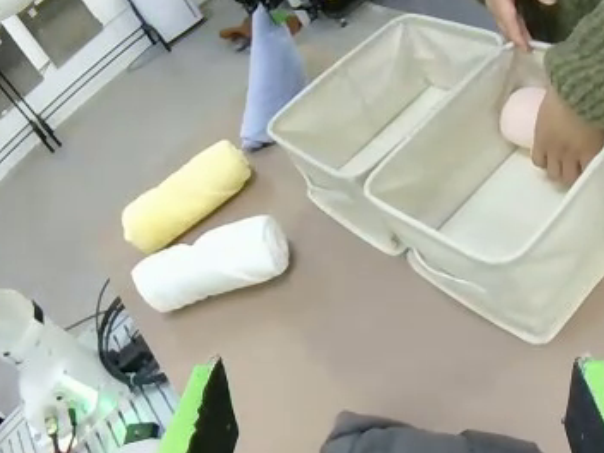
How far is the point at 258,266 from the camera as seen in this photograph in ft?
2.613

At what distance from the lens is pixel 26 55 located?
160.65 inches

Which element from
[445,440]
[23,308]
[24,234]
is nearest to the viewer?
[445,440]

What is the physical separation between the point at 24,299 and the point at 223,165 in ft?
1.358

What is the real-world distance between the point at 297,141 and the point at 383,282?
0.802 feet

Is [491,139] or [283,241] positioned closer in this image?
[491,139]

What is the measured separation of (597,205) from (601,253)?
65 millimetres

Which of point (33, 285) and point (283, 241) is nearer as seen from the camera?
point (283, 241)

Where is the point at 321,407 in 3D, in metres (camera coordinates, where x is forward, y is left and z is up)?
(0.670, -0.019, -0.200)

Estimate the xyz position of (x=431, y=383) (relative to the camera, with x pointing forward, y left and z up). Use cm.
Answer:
(62.2, -13.2, -16.4)

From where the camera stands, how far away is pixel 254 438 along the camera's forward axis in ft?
2.254

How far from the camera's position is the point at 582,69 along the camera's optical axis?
49.6 cm

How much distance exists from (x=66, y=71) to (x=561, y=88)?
4.347 metres

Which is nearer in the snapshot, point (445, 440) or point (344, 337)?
point (445, 440)

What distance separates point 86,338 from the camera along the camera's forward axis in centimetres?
118.3

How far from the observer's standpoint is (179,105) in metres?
3.537

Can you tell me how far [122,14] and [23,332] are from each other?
12.701 ft

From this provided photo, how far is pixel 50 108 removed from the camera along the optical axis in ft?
14.071

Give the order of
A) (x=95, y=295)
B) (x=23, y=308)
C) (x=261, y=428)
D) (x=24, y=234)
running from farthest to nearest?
(x=24, y=234) > (x=95, y=295) > (x=23, y=308) > (x=261, y=428)

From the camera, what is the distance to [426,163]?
69.6cm

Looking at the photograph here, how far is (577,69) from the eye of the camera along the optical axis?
49.9 centimetres

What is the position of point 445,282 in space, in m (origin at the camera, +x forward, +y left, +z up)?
(0.651, -0.152, -0.060)

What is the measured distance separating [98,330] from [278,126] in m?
0.585
